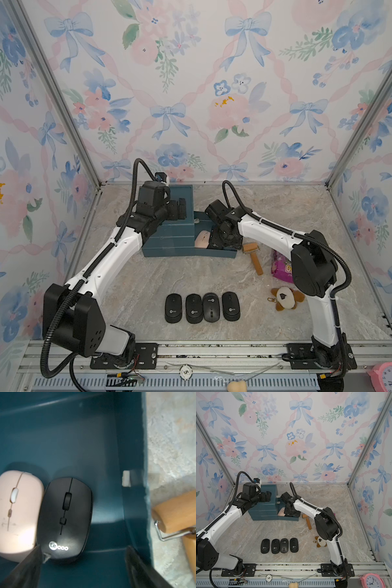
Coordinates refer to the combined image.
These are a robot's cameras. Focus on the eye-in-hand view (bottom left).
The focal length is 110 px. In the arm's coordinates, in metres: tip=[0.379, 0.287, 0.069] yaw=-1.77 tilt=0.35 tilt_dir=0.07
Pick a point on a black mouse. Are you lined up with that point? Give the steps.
Black mouse: pixel (65, 517)
Spot straight below the gripper: (89, 537)
Offset right in the picture ≈ -0.026 m
Offset up in the picture ≈ 0.019 m
Picture right, in the arm's axes = (cos(yaw), sin(yaw)) = (cos(-1.77), sin(-1.77)) = (-0.198, -0.980)
Picture up, in the arm's axes = (-sin(yaw), cos(yaw)) = (0.980, -0.198)
Move = offset right * picture right + offset up * picture up = -0.026 * (-0.198, -0.980) + 0.019 * (0.980, -0.198) = (0.024, 0.022) m
New position = tip + move = (0.379, 0.287) + (0.024, 0.022) = (0.403, 0.309) m
Distance to move = sqrt(0.024^2 + 0.022^2) = 0.033 m
Lined up (within 0.02 m)? 0.033 >= 0.02, so no
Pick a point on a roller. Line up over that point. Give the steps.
Roller: pixel (190, 509)
Spot straight below the gripper: (89, 537)
Offset right in the picture ≈ 0.098 m
Offset up in the picture ≈ 0.032 m
Picture right, in the arm's axes = (cos(yaw), sin(yaw)) = (cos(-1.77), sin(-1.77)) = (-0.198, -0.980)
Picture up, in the arm's axes = (-sin(yaw), cos(yaw)) = (0.980, -0.198)
Move = offset right * picture right + offset up * picture up = 0.098 * (-0.198, -0.980) + 0.032 * (0.980, -0.198) = (0.012, -0.102) m
New position = tip + move = (0.379, 0.287) + (0.012, -0.102) = (0.391, 0.185) m
Distance to move = sqrt(0.012^2 + (-0.102)^2) = 0.103 m
Lined up before moving (within 0.02 m)? 0.103 >= 0.02, so no
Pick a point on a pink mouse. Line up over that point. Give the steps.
Pink mouse: pixel (12, 514)
Spot straight below the gripper: (89, 537)
Offset right in the picture ≈ -0.084 m
Offset up in the picture ≈ 0.022 m
Picture right, in the arm's axes = (cos(yaw), sin(yaw)) = (cos(-1.77), sin(-1.77)) = (-0.198, -0.980)
Picture up, in the arm's axes = (-sin(yaw), cos(yaw)) = (0.980, -0.198)
Move = offset right * picture right + offset up * picture up = -0.084 * (-0.198, -0.980) + 0.022 * (0.980, -0.198) = (0.038, 0.078) m
New position = tip + move = (0.379, 0.287) + (0.038, 0.078) = (0.417, 0.365) m
Distance to move = sqrt(0.038^2 + 0.078^2) = 0.087 m
Lined up before moving (within 0.02 m)? 0.087 >= 0.02, so no
